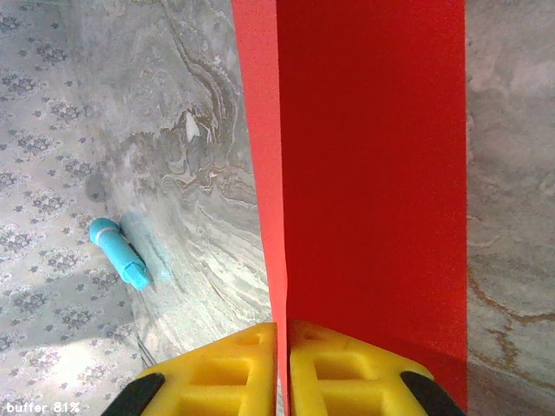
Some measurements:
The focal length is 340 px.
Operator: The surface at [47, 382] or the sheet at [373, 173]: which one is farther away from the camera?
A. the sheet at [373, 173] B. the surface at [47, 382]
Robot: B.
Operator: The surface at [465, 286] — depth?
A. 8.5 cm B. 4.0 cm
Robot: A.
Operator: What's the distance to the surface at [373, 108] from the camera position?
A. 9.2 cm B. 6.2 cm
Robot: A.
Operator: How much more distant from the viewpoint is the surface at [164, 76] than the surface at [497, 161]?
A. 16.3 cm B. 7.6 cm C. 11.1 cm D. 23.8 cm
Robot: A.
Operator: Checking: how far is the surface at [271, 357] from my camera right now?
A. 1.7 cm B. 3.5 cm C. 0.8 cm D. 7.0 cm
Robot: D.
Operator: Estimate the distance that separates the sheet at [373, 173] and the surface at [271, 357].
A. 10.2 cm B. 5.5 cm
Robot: B.
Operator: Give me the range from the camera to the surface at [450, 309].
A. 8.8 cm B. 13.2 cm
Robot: A.
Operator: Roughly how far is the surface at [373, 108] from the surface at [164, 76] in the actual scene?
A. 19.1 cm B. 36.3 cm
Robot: A.
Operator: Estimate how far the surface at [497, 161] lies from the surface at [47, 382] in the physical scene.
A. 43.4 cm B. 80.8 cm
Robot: B.
